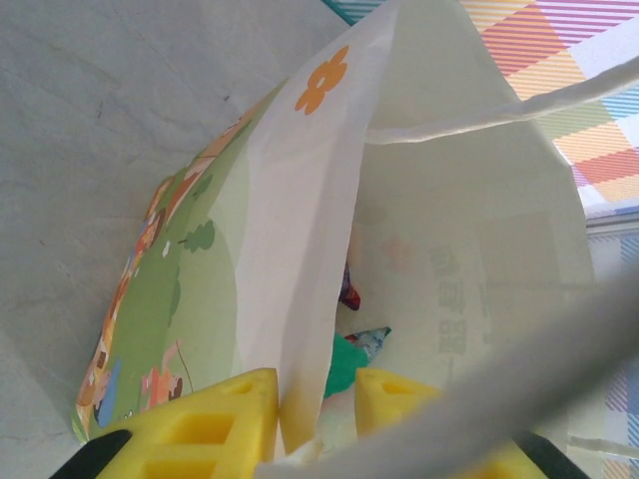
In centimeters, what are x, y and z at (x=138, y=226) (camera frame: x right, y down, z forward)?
(-13.8, -1.2, 30.7)

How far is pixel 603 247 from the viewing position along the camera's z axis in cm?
85.6

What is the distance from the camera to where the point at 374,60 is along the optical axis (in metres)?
0.101

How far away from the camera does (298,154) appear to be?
11.1 cm

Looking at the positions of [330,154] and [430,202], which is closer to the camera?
[330,154]

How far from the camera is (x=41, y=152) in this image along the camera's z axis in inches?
10.77

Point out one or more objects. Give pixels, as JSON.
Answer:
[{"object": "teal packet", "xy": [351, 364]}]

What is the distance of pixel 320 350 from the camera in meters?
0.085

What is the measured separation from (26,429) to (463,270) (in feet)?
0.963

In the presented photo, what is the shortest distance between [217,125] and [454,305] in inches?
10.20

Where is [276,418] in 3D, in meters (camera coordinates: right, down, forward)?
(-0.008, 0.040, 0.088)

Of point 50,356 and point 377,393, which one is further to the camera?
point 50,356

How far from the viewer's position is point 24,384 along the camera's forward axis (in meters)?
0.252

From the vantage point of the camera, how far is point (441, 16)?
130 mm

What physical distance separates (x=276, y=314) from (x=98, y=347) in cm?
21.1

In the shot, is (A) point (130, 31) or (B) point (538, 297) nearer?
(B) point (538, 297)

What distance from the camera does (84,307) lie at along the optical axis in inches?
10.95

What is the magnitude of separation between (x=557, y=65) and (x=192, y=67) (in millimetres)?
468
